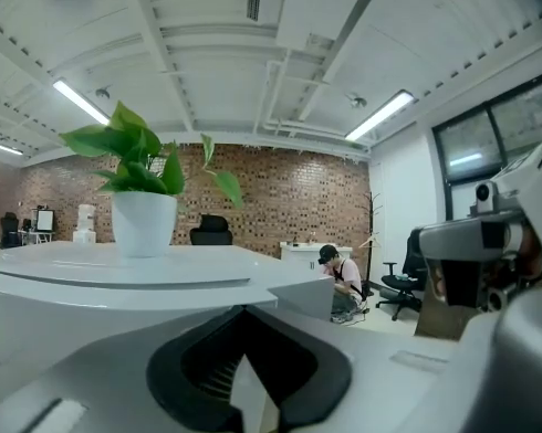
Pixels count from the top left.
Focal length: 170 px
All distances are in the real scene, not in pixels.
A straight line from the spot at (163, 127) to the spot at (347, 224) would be 12.5 feet long.
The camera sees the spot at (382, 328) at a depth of 5.4 feet.
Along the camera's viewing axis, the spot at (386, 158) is 9.5 feet out.
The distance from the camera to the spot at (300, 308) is 0.5 feet.
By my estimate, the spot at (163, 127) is 7.9 feet from the camera.
